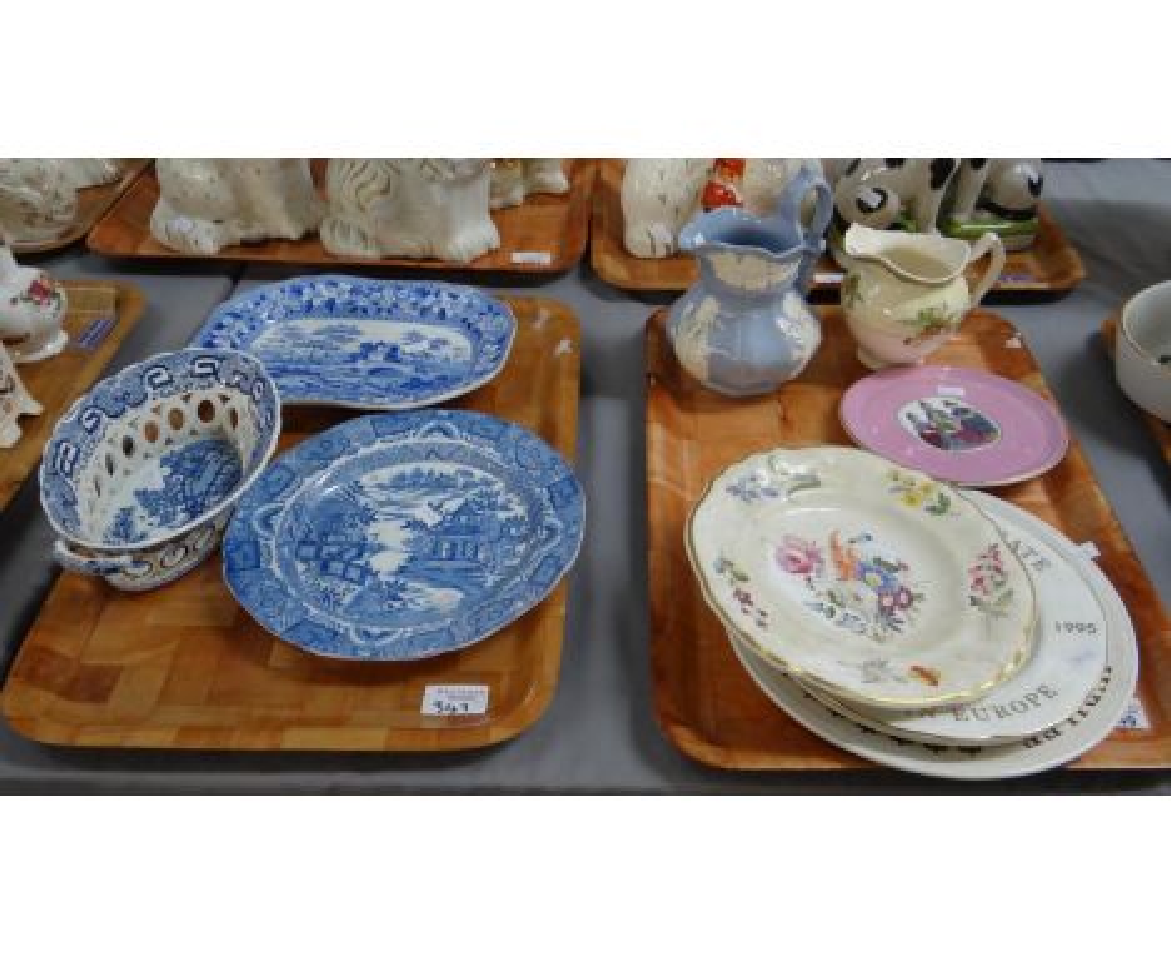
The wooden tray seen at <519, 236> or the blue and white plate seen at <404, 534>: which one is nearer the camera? the blue and white plate
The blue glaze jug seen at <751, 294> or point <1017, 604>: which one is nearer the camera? point <1017, 604>
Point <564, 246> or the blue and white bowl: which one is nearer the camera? the blue and white bowl
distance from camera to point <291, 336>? 109.4 cm
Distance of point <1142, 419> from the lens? 104.2 cm
